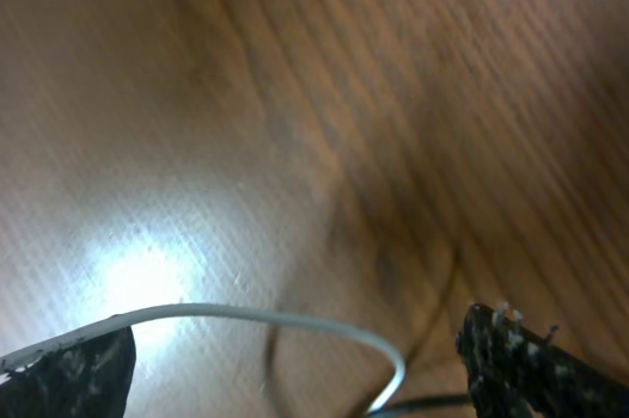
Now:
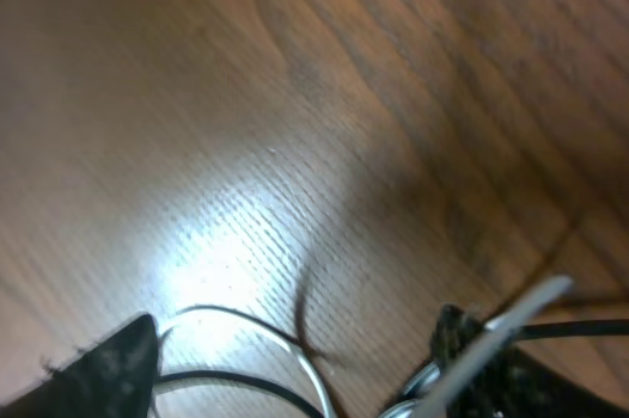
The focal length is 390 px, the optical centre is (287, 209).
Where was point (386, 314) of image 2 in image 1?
[317, 340]
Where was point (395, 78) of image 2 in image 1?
[352, 146]
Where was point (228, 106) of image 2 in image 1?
[208, 141]
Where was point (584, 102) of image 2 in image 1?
[484, 192]
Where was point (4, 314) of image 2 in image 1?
out of view
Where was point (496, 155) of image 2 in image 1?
[420, 221]
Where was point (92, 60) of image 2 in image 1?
[84, 72]
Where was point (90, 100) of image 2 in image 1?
[73, 108]
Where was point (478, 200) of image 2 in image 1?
[403, 253]
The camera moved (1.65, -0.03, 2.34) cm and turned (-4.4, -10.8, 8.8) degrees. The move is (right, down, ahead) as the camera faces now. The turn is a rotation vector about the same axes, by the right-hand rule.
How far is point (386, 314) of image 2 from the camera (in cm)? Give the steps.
Match in image 1: (317, 340)
Lens distortion: small
Corrected for the turn = (317, 340) rotated by (4.4, 10.8, -8.8) degrees = (409, 300)
Shift in x = 409 - 386 = 23 px
Pixels from centre = 409 - 287 = 122 px
Depth = (focal length × move right - pixels from centre × move ahead) / shift = (390 × 1.65 - 122 × 2.34) / 23 = (643.5 - 285.48) / 23 = 358.02 / 23 = 15.6 cm
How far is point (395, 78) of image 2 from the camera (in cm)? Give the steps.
Match in image 1: (352, 146)
Lens distortion: small
Corrected for the turn = (352, 146) rotated by (4.4, 10.8, -8.8) degrees = (419, 95)
Shift in x = 419 - 395 = 24 px
Pixels from centre = 419 - 287 = 132 px
Depth = (focal length × move right - pixels from centre × move ahead) / shift = (390 × 1.65 - 132 × 2.34) / 24 = (643.5 - 308.88) / 24 = 334.62 / 24 = 13.9 cm
